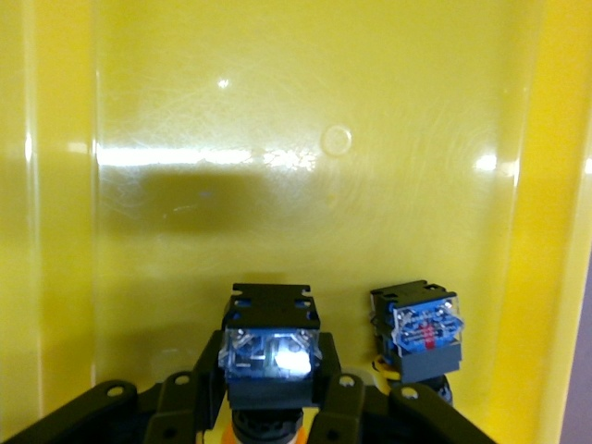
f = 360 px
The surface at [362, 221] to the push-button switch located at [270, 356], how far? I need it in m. 0.09 m or so.
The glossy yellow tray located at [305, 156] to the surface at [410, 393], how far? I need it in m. 0.11 m or so.
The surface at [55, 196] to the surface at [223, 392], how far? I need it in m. 0.10 m or so.
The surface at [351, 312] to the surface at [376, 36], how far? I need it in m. 0.14 m or so.
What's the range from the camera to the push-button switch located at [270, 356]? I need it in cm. Depth: 12 cm.
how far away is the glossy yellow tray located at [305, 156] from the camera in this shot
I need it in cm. It's about 17 cm away.
